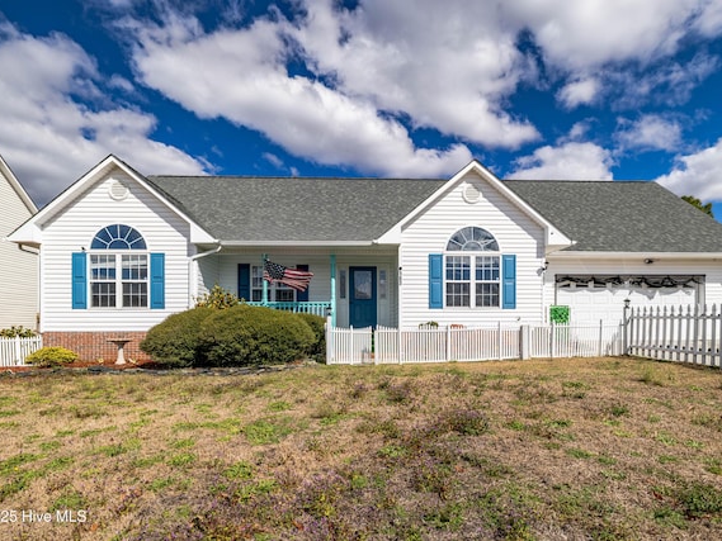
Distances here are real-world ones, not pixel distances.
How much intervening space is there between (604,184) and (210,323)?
733 inches

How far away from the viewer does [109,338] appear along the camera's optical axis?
13.0m

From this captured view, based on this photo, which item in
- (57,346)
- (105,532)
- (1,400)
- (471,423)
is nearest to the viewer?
(105,532)

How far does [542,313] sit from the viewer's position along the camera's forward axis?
13.7 metres

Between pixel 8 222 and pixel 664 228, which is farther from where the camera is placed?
pixel 8 222

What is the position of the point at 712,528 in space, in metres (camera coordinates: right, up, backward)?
(2.76, -2.03, -3.22)

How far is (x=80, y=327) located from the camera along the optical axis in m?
13.2

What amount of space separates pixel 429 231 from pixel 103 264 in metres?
10.2

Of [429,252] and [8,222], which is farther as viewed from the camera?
[8,222]

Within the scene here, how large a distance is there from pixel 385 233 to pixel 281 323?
434 centimetres

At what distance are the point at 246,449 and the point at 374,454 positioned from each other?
1.58m

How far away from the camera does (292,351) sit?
11760 millimetres

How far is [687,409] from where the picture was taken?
6.31m

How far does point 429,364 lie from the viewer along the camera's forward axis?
454 inches

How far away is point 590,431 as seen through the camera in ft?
17.8

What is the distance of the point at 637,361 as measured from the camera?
11135mm

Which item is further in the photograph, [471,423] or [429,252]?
[429,252]

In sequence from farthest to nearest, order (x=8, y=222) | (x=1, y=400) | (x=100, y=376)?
(x=8, y=222)
(x=100, y=376)
(x=1, y=400)

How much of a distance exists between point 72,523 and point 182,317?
8627 millimetres

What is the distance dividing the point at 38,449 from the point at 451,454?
512 cm

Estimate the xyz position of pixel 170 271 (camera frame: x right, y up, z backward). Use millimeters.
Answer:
(-5951, -42, -13488)

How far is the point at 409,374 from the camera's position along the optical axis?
9628mm

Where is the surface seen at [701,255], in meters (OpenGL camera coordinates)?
(12.06, 0.54, -14.52)
